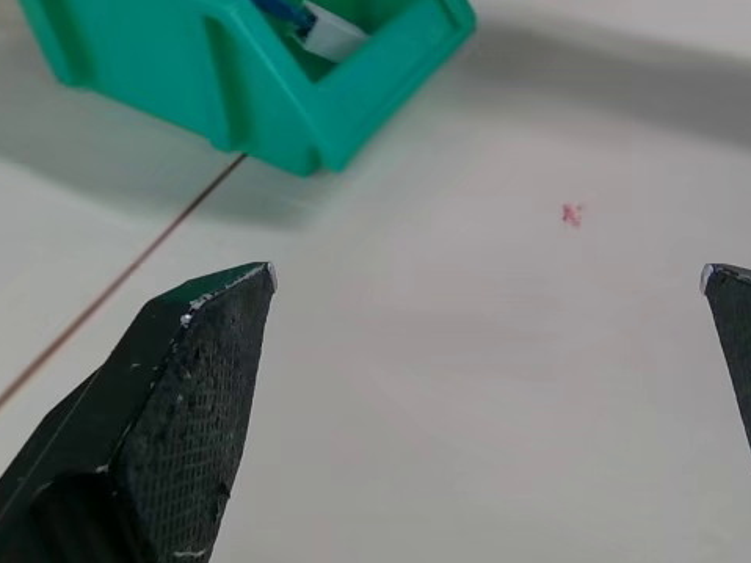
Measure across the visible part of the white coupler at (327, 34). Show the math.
Physical size ≈ 2.0 cm
Edge pixels: (317, 56), (336, 17)
Size in pixels = sqrt((336 - 317)^2 + (56 - 17)^2) = 43 px
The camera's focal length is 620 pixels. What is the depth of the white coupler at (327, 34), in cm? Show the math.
Distance from the camera = focal length * physical size / size in pixels = 620 * 2.0 / 43 = 28.8 cm
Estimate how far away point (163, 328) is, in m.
0.07
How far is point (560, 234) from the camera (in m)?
0.24
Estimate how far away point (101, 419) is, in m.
0.06
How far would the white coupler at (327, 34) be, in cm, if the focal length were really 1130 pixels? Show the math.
Distance from the camera = focal length * physical size / size in pixels = 1130 * 2.0 / 43 = 52.6 cm
